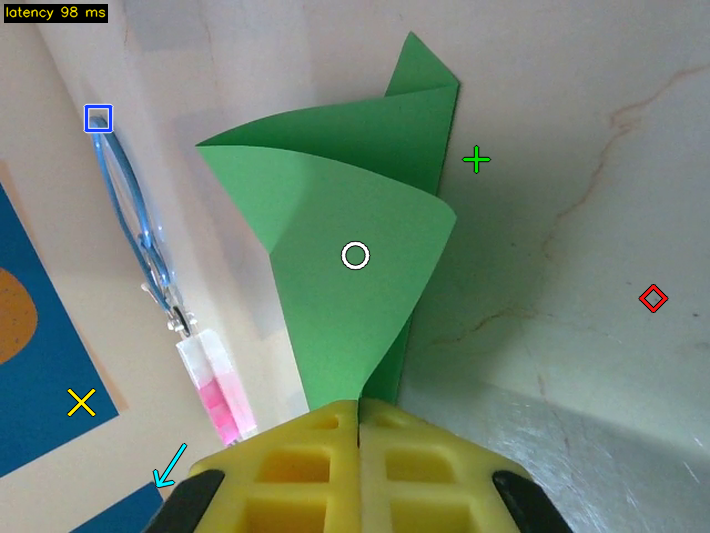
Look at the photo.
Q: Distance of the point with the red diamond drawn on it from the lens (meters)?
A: About 0.074 m.
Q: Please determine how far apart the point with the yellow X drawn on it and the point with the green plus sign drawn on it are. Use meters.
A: About 0.730 m.
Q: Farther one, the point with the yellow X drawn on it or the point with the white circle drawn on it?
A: The point with the yellow X drawn on it.
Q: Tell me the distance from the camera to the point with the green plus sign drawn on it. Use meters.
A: About 0.093 m.
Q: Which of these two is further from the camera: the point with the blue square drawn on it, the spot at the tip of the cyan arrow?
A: The spot at the tip of the cyan arrow.
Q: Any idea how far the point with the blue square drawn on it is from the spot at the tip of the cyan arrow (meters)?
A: About 0.563 m.
